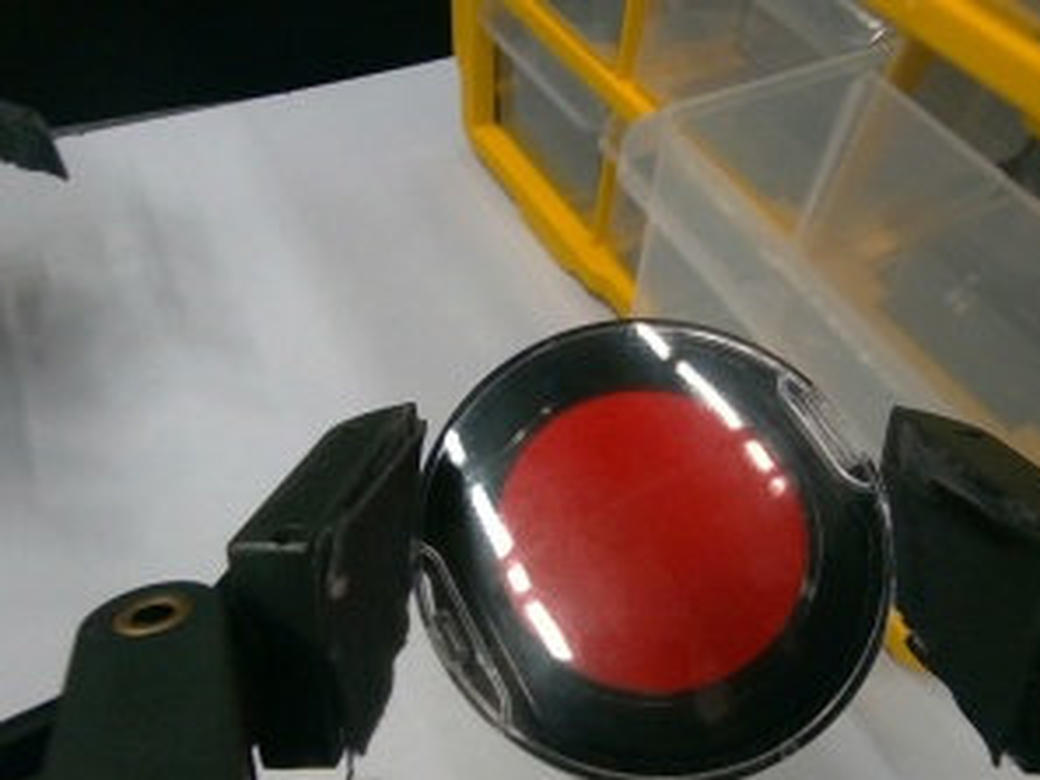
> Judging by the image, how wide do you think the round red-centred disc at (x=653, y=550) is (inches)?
About 1.3 in
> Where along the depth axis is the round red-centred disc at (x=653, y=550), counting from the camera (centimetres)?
About 8.1 cm
